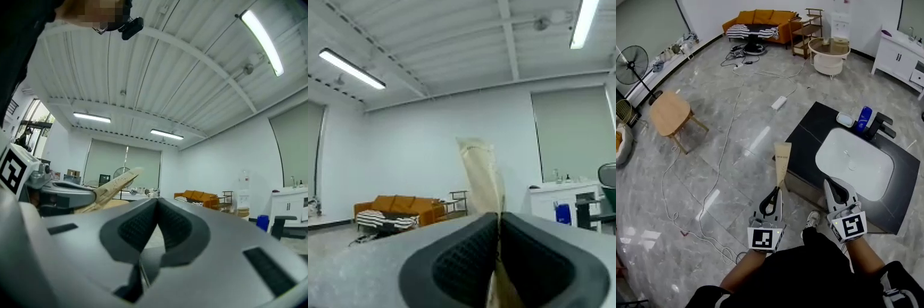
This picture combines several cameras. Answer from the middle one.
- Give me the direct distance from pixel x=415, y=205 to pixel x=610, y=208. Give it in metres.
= 3.60
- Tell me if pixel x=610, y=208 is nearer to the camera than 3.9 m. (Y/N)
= Y.
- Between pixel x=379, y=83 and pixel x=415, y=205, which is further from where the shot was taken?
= pixel x=415, y=205
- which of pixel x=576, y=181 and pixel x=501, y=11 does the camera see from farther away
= pixel x=576, y=181
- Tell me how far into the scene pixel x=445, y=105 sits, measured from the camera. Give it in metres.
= 3.72
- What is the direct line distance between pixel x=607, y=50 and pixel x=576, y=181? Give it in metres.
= 2.51
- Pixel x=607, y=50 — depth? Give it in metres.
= 2.00
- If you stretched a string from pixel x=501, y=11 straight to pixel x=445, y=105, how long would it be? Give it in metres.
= 2.42
